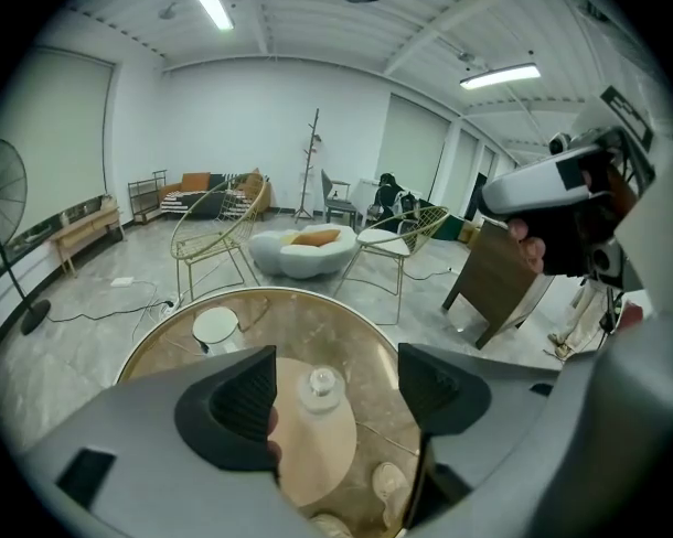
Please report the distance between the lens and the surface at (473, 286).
Approximately 94.1 centimetres
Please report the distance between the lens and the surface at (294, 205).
Approximately 288.8 centimetres
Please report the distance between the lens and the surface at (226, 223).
Approximately 207.4 centimetres
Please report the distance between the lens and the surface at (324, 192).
Approximately 180.0 centimetres
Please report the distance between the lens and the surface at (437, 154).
Approximately 294.0 centimetres
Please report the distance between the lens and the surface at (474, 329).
Approximately 103.1 centimetres
